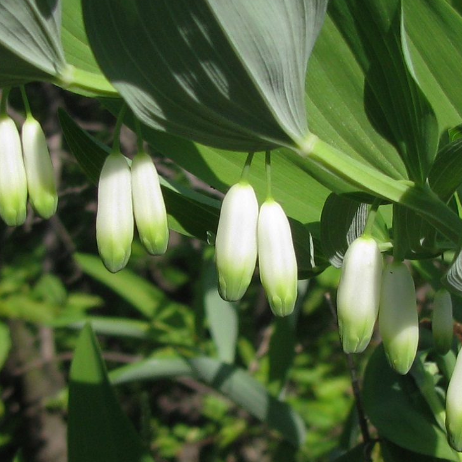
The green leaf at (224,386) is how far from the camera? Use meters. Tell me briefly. Looks like 0.309m.
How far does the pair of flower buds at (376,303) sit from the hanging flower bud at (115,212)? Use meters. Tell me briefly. 0.044m
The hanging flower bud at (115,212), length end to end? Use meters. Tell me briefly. Estimated 0.019m.
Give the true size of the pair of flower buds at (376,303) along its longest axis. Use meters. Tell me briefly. Roughly 0.022m at its longest.
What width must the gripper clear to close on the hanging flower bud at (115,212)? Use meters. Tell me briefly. The hanging flower bud at (115,212): about 0.006m.
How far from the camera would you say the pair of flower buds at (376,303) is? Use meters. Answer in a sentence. I'd say 0.166m.
